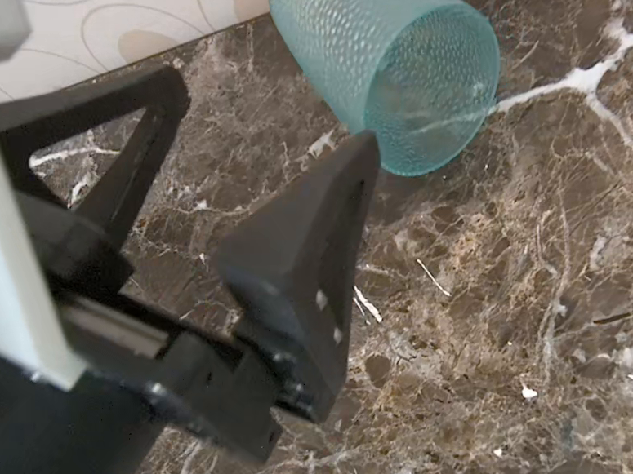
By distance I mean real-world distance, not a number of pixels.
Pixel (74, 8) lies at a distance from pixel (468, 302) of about 34.8 centimetres.
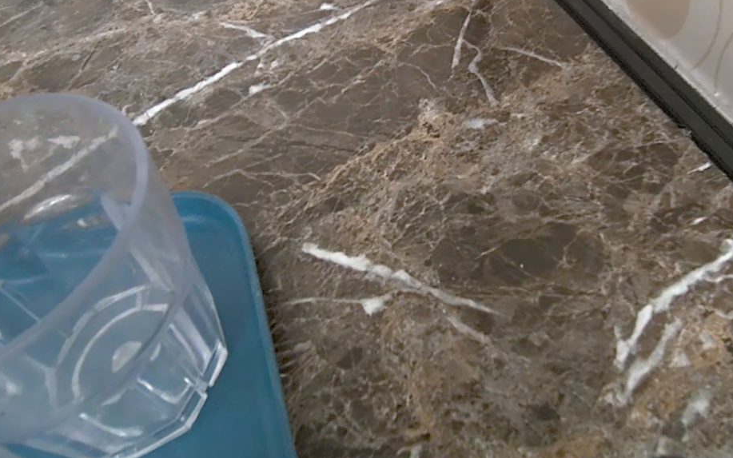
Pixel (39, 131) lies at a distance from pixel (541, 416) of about 17.7 centimetres.
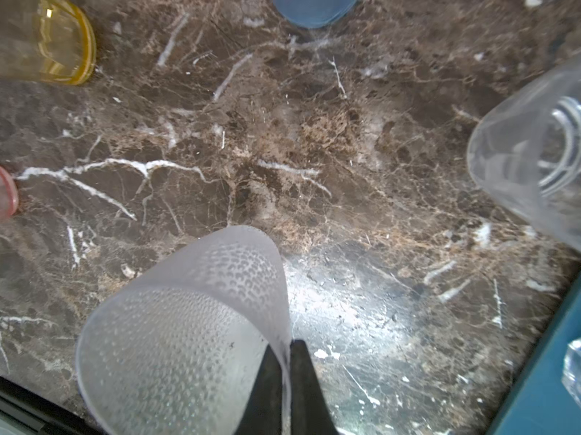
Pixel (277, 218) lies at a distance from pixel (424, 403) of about 18.1 centimetres.
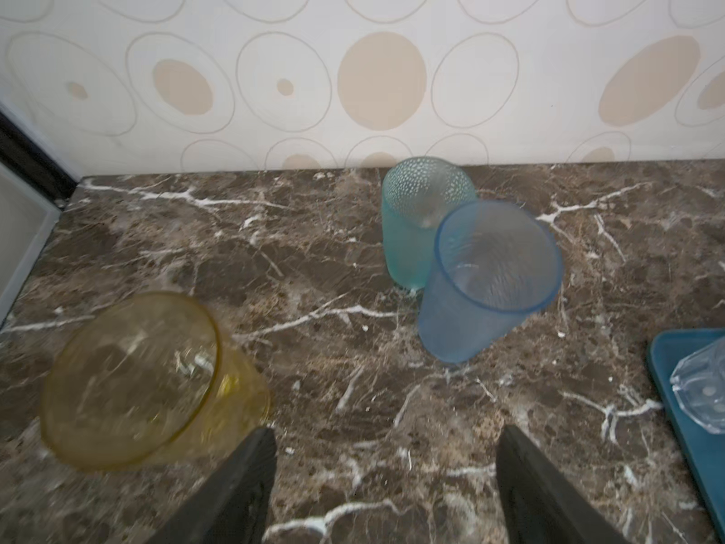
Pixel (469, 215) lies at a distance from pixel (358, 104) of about 23.7 centimetres.
